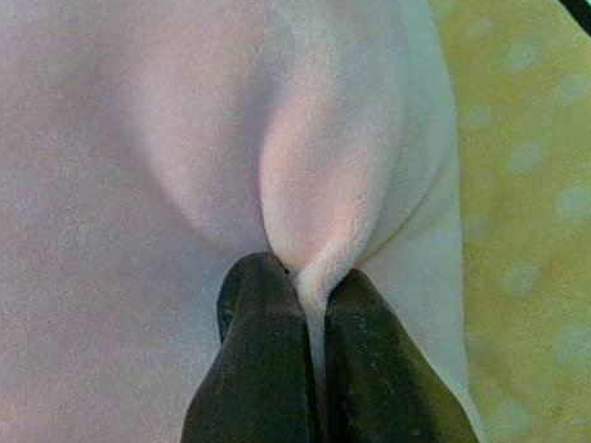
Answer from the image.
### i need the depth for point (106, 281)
9.4 cm.

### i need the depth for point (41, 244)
9.3 cm.

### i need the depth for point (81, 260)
9.4 cm.

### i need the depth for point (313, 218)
9.2 cm.

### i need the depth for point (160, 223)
9.8 cm.

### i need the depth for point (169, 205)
9.8 cm.

